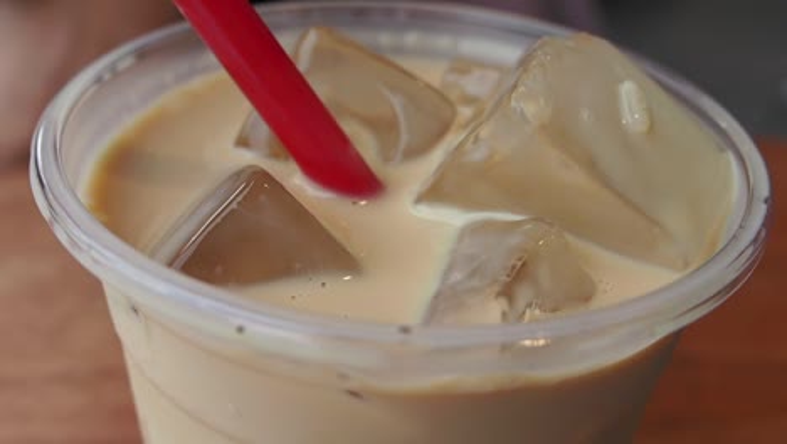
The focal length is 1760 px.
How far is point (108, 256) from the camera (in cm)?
20.0
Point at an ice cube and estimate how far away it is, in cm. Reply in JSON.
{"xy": [594, 158], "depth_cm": 21.9}
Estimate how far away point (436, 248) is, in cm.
21.4
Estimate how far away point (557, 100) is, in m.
0.220
